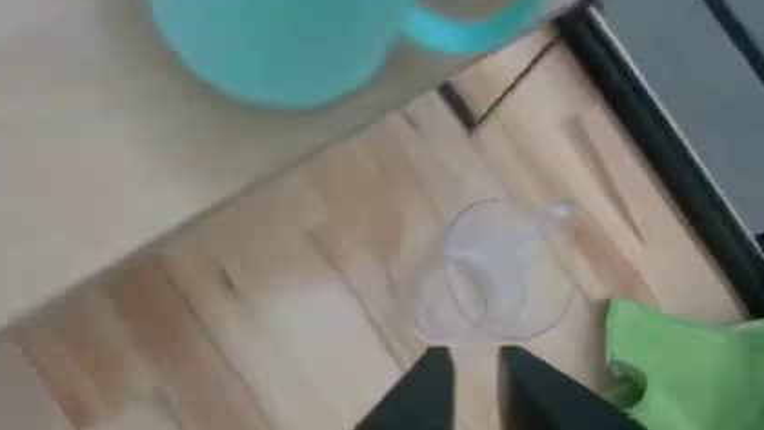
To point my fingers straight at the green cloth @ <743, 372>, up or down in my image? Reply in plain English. Down.
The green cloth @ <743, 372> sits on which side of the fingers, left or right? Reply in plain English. That's right.
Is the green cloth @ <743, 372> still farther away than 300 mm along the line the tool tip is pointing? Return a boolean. false
